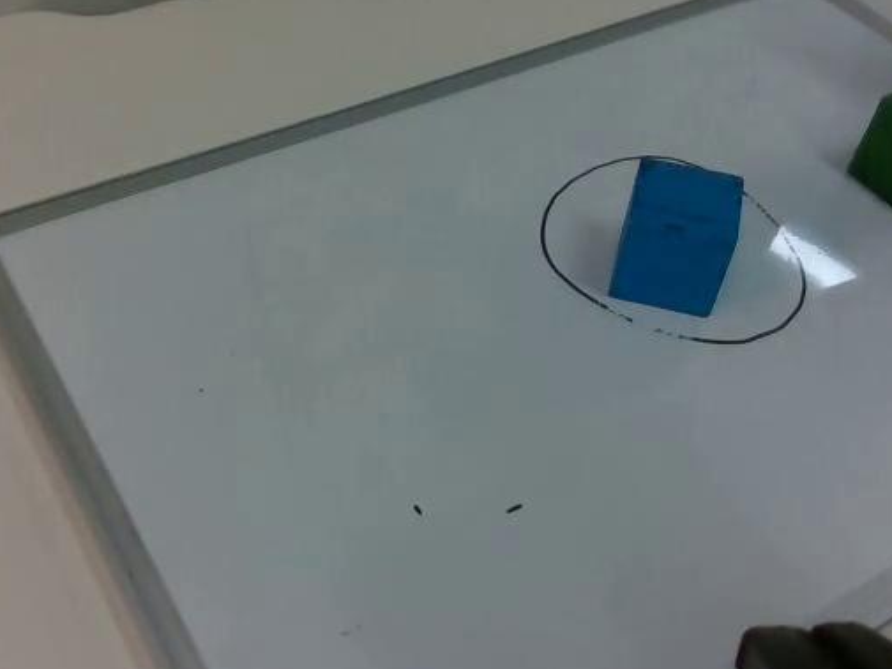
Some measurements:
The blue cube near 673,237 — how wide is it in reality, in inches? 2.0 in.
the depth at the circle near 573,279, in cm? 54.6 cm.
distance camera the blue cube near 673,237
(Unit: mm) 494 mm.
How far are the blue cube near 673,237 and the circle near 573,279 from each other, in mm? 65 mm.
